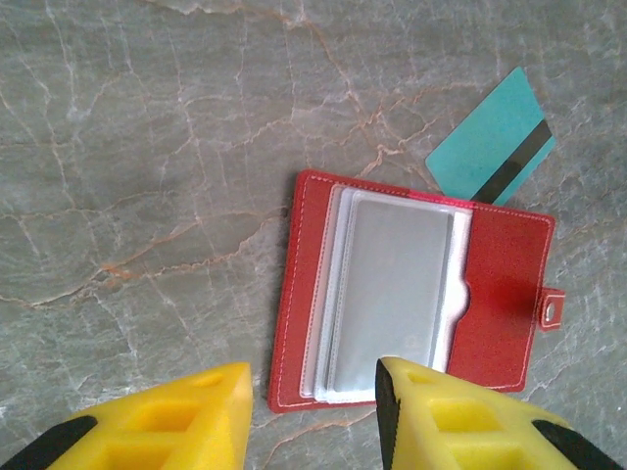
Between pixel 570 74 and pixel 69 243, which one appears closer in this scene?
pixel 69 243

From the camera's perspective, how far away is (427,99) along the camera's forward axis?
0.618 ft

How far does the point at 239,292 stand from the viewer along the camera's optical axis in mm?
158

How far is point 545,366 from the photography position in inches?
9.62

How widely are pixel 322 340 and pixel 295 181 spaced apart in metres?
0.070

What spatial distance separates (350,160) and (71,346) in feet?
0.433

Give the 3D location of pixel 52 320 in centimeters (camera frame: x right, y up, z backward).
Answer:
(-8.9, -2.9, -13.2)

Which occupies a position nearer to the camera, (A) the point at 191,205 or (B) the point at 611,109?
(A) the point at 191,205

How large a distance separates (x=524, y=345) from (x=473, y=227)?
8.1cm

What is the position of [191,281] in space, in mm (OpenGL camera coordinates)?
(-46, -18, -150)

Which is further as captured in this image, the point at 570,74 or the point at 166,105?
the point at 570,74

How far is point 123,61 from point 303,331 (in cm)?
12.4

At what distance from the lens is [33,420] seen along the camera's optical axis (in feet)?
0.435

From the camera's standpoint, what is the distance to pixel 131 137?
5.40 inches

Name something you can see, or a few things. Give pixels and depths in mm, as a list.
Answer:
- card holder (500, 294): 210 mm
- teal card (485, 142): 205 mm

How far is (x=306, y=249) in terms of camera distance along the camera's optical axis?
6.40 inches

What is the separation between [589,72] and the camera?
236mm

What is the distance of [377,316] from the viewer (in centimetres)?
17.5
